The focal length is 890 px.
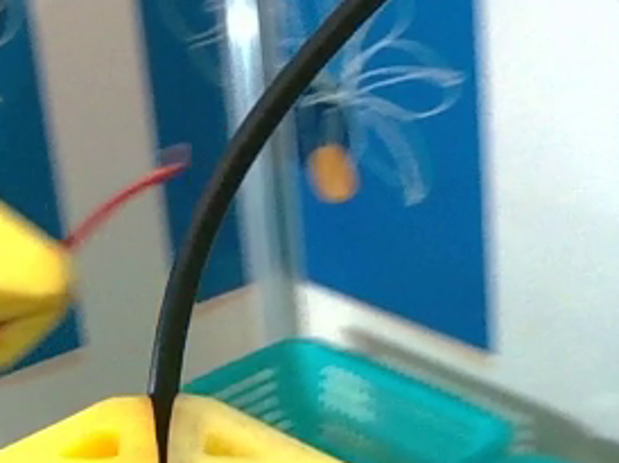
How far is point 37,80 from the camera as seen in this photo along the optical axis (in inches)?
30.76

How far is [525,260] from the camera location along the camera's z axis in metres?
0.762

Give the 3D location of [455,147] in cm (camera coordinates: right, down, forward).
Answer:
(12.1, -7.2, 78.1)

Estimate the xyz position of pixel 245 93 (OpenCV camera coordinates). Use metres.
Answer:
(-0.067, -0.143, 0.920)

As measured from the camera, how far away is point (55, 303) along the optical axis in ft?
0.826

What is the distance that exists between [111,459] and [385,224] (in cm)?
79.9

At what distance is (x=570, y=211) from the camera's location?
0.716 m

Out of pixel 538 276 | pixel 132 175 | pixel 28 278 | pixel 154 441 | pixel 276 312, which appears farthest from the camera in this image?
pixel 276 312

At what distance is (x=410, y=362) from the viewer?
90.6 cm

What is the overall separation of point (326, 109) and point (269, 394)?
284 millimetres

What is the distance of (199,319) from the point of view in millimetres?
964

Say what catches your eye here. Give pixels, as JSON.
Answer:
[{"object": "thin black wire", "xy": [161, 369]}]

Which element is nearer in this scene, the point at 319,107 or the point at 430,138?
the point at 430,138

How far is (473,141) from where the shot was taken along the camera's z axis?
76.4 centimetres

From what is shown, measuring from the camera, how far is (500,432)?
75.4 cm

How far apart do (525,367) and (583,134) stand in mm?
214

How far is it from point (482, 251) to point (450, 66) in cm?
16.0

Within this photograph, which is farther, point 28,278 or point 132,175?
point 132,175
